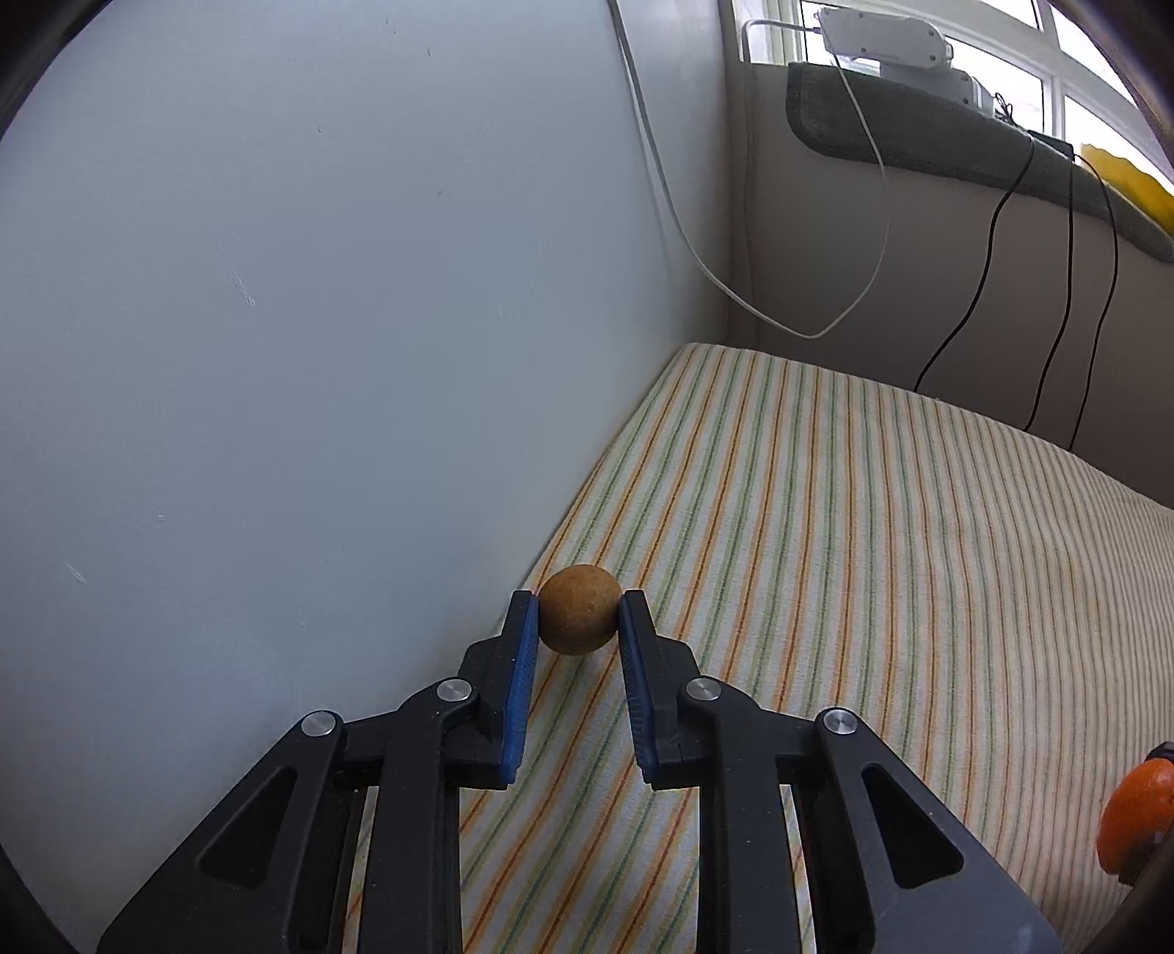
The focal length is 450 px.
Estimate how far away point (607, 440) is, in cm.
19.5
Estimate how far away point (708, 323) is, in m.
0.30
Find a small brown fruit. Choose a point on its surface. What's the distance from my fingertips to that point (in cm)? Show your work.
Where the fingertips would meet: at (577, 604), depth ≈ 13.1 cm
Small brown fruit: at (580, 597), depth ≈ 11.6 cm
Forward = object depth - fingertip depth = 11.6 - 13.1 = -1.5 cm
Right of the fingertips ≈ 0.1 cm
Down from the fingertips ≈ -0.6 cm
Straight-line distance = √(forward² + right² + down²) = √((-1.5)² + 0.1² + (-0.6)²) = 1.6 cm
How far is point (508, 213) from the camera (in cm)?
9.9
